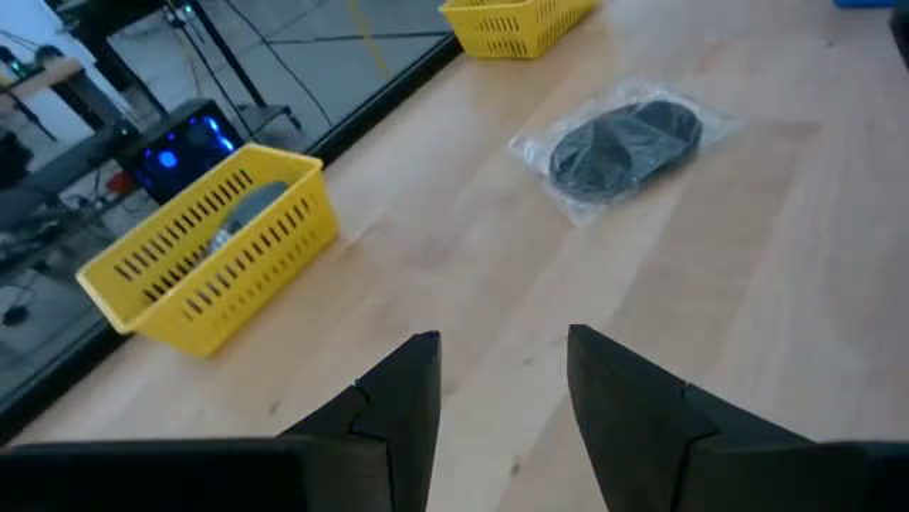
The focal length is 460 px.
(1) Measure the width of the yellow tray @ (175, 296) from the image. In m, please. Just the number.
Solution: 0.144
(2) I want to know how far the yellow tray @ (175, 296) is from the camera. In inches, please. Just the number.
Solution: 10.0
